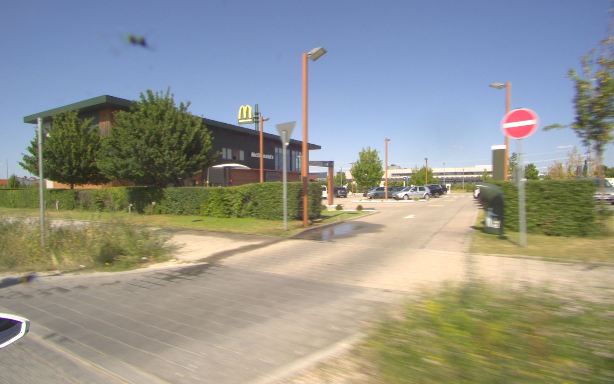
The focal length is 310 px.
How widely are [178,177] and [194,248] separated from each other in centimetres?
1007

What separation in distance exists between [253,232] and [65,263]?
4.64m

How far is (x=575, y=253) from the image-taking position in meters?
6.24

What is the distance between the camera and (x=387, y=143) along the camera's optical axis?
30.1 metres

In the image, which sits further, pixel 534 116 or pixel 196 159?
pixel 196 159

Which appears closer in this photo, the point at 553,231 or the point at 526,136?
the point at 526,136

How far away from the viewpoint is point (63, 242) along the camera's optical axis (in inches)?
274

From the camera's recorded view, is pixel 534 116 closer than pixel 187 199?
Yes

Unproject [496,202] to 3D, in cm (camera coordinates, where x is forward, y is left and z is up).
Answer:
(829, -499, -12)

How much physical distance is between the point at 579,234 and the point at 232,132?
3955 cm

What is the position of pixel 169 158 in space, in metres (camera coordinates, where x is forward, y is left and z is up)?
(15.33, 6.74, 1.86)

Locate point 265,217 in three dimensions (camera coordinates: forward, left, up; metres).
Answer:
(13.16, 1.75, -0.78)

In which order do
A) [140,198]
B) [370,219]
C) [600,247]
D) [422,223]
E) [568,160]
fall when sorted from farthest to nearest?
[568,160], [140,198], [370,219], [422,223], [600,247]

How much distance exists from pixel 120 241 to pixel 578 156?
88929 mm

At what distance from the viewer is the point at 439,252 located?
677 centimetres

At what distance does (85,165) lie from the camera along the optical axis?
2130cm

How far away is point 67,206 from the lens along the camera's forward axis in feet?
71.1

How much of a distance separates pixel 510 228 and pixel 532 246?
2.33m

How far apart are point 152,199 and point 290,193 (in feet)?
28.3

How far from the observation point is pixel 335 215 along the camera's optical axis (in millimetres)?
15080

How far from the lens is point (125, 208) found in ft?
60.2

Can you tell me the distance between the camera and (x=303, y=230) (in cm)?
977

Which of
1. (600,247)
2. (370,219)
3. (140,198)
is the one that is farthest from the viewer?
(140,198)
